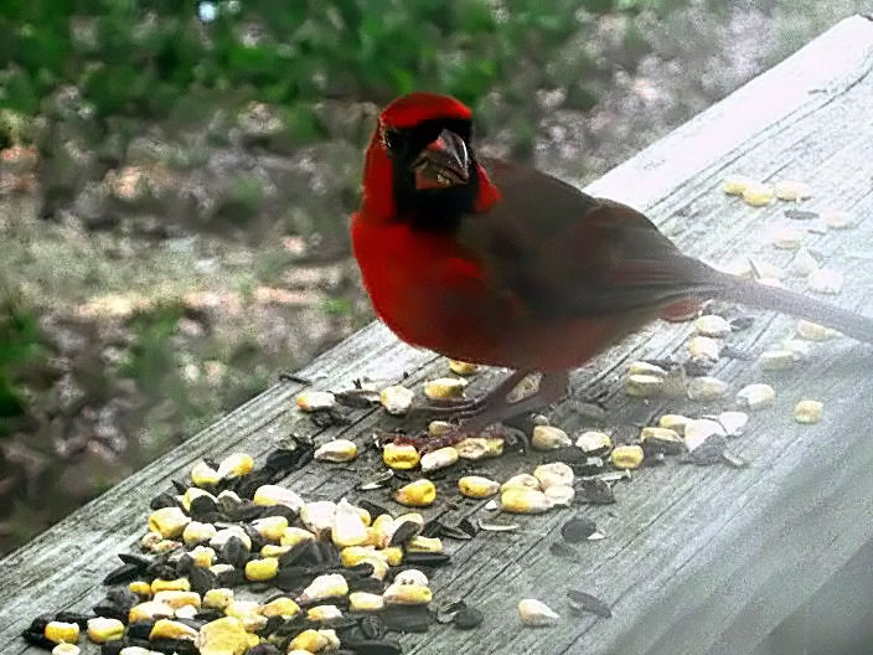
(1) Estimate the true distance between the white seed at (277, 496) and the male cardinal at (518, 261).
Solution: ~0.091 m
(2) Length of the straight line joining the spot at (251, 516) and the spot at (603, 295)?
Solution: It comes to 0.113 m.
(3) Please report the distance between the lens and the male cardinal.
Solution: Roughly 0.688 m from the viewpoint.
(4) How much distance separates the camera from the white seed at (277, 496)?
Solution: 0.652 m or so.
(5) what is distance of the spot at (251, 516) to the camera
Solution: Depth: 0.651 m.
